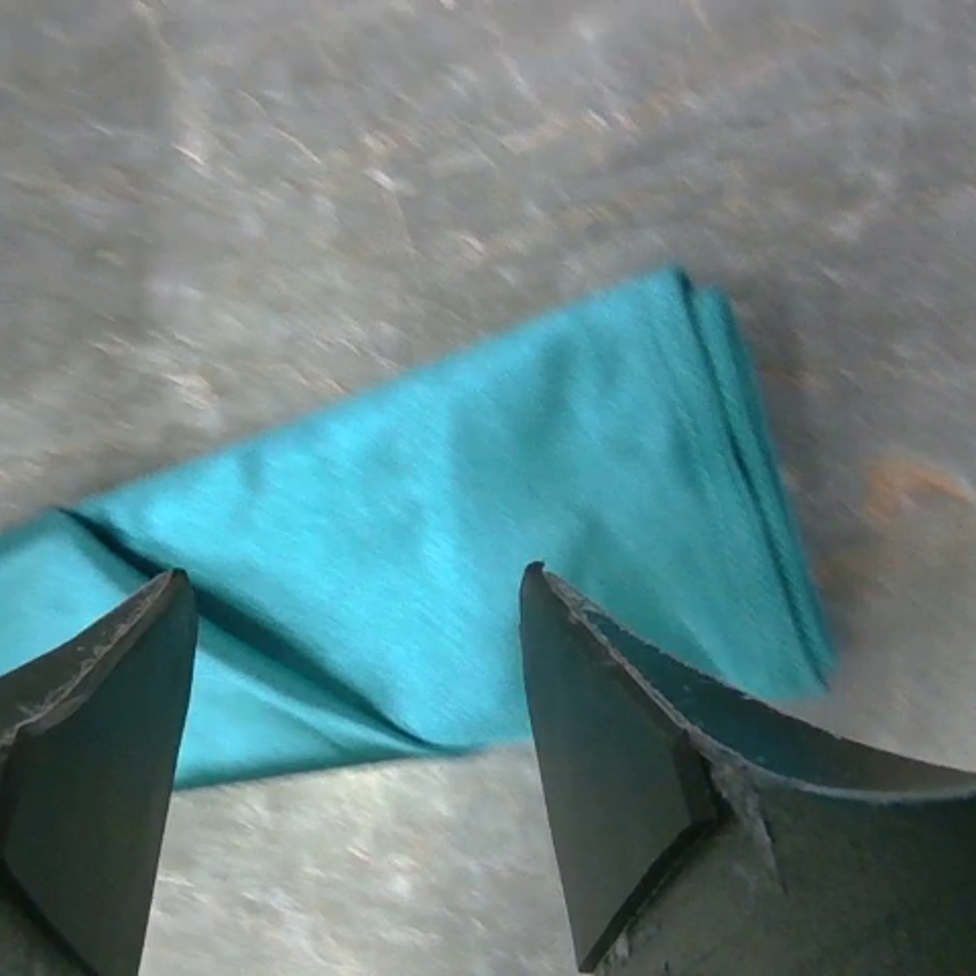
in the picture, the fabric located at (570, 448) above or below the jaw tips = above
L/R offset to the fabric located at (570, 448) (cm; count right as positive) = 4.7
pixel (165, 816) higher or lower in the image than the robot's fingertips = lower
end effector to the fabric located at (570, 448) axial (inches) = 1.9
